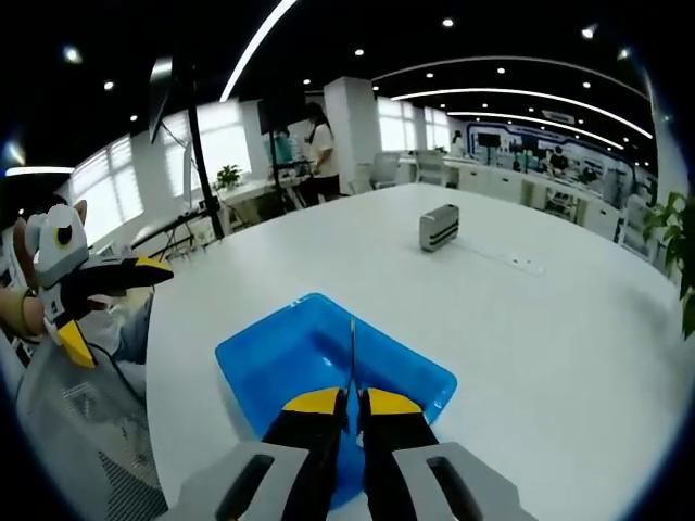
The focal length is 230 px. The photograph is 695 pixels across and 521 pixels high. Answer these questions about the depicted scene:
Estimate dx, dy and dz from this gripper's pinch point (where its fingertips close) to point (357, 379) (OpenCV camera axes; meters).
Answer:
(0.003, 0.031, 0.069)

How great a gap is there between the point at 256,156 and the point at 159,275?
4.202m

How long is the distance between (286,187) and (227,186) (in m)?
1.138

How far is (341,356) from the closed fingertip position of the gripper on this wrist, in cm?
9.5

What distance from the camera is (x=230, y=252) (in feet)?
1.687

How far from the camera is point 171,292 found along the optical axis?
1.241 feet

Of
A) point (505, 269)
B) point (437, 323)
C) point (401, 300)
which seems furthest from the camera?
point (505, 269)

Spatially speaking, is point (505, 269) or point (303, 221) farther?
point (303, 221)

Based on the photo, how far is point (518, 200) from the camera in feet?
5.730

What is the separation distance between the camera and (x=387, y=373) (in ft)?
0.588

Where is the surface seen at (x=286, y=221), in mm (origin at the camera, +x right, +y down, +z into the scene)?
(-195, -170, 670)

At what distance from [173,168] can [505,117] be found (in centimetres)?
712.7

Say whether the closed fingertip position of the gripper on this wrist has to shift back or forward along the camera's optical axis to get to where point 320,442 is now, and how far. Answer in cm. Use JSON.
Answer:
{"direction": "back", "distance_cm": 6.8}

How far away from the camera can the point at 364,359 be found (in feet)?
0.654

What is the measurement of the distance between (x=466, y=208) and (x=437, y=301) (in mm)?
510

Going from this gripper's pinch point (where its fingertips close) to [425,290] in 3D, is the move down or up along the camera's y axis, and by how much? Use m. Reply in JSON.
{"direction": "up", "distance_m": 0.044}

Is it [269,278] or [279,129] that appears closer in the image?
[269,278]

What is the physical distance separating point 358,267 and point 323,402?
306 millimetres

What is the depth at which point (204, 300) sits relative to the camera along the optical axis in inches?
13.37

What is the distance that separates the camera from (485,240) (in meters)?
0.430

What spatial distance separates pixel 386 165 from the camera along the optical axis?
2.353m

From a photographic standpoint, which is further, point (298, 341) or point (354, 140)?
point (354, 140)

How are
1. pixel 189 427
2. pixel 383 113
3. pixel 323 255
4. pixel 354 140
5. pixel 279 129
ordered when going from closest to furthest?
pixel 189 427 → pixel 323 255 → pixel 279 129 → pixel 354 140 → pixel 383 113

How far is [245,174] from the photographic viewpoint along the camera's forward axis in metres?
3.483

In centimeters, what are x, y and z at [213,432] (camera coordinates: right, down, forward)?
(-12.6, 14.3, 14.8)

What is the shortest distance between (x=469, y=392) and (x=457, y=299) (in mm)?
142

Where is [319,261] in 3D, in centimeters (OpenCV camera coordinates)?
(-5.5, -3.0, 41.4)
